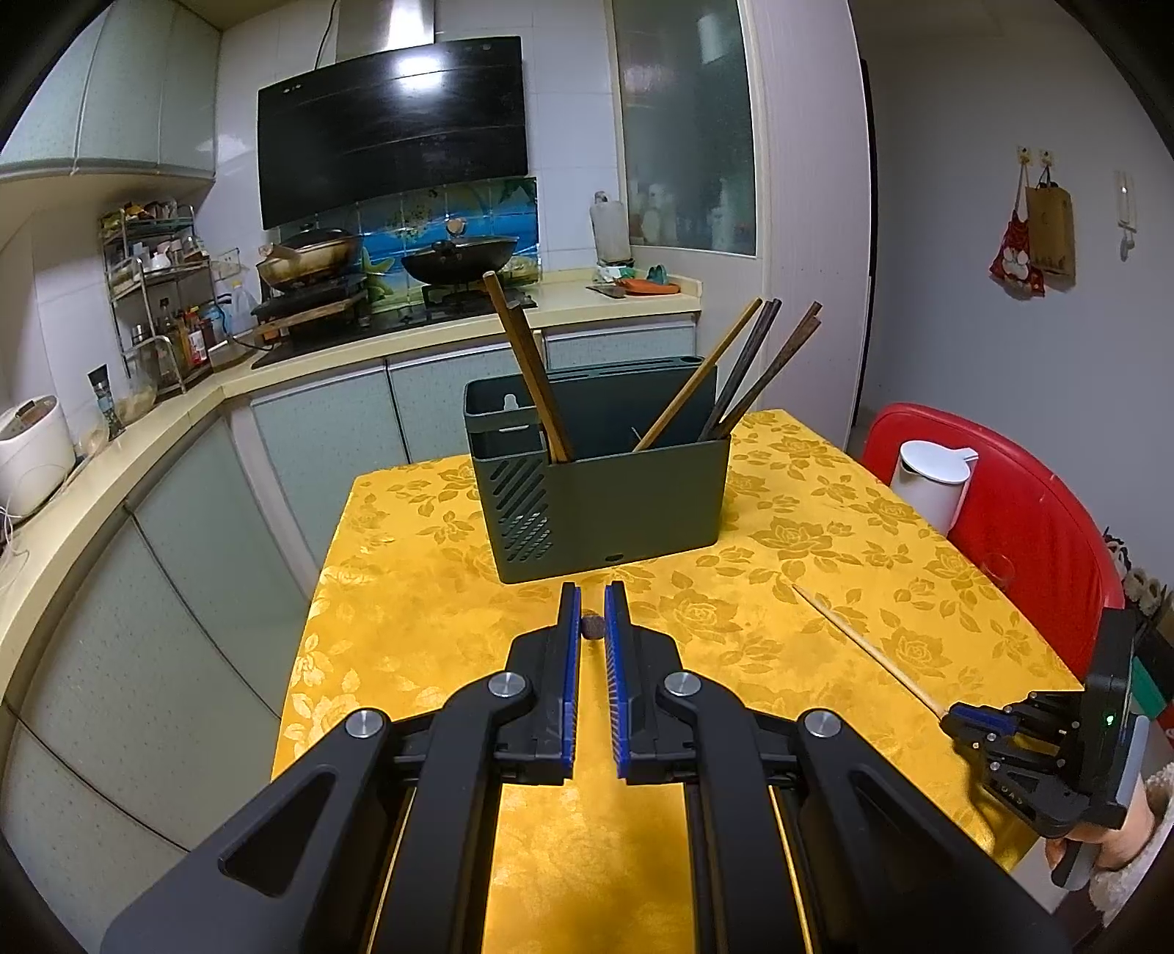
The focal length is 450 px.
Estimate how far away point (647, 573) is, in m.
0.394
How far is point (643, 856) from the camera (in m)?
0.190
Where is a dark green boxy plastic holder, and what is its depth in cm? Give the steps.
Position in the image: (605, 508)
Opposite edges: (477, 484), (728, 446)
Size in the image = √((728 − 477)² + (484 − 446)²) = 254 px
Physical size ≈ 20.4 cm
Distance from the camera = focal length × physical size / size in the image = 450 × 20.4 / 254 = 36.1 cm
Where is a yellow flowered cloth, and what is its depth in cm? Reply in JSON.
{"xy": [413, 614], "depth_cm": 36.3}
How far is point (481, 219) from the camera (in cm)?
126.1
